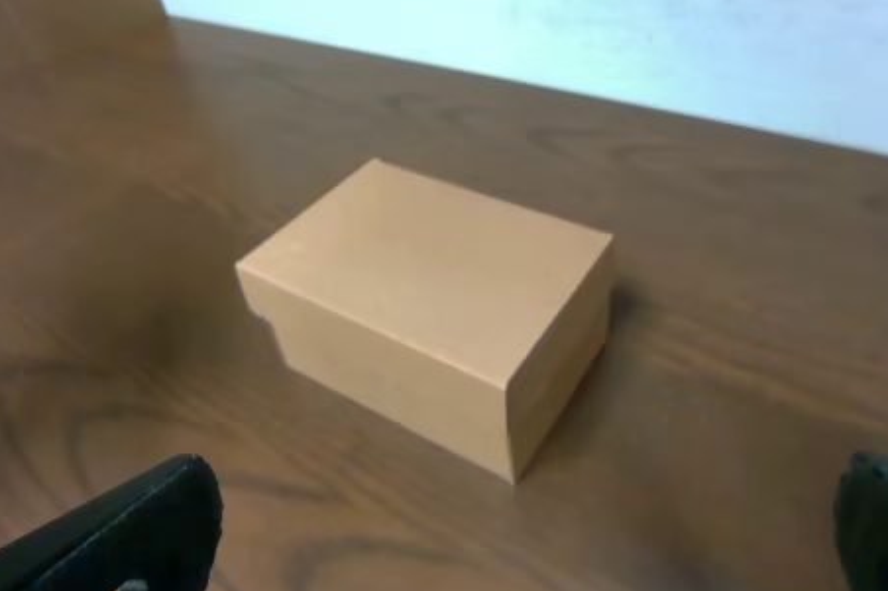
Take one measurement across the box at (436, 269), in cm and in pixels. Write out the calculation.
True size ≈ 15.6 cm
Opposite edges: (367, 405), (476, 194)
Size in pixels = sqrt((476 - 367)^2 + (405 - 194)^2) = 237 px
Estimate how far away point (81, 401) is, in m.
0.445
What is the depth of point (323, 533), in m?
0.369
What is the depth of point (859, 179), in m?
0.601
